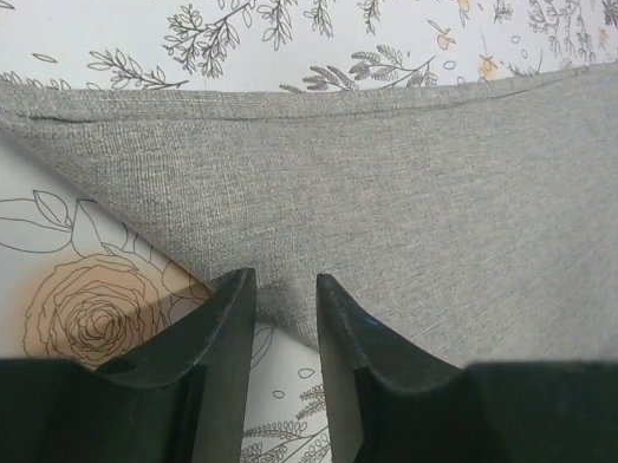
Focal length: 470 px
Please compare point x=515, y=129 and point x=586, y=457 and say which is nearer to the camera.
In the comparison between point x=515, y=129 and point x=586, y=457, the closer to the camera is point x=586, y=457.
What's the distance from my viewpoint to point x=70, y=190 (centimeters)?
The range from the camera to point x=70, y=190 is 12.4 cm.
Along the viewing direction, how far away is point x=253, y=123 (centimeters)?
Point x=253, y=123 is at a depth of 16.1 cm.
Which object, point x=547, y=76 or point x=207, y=149, has more distance to the camera?
Looking at point x=547, y=76 and point x=207, y=149, the one further back is point x=547, y=76.
What's the distance from my viewpoint to point x=522, y=387 (centimeters)?
Measured from the camera, point x=522, y=387 is 3.3 cm away.
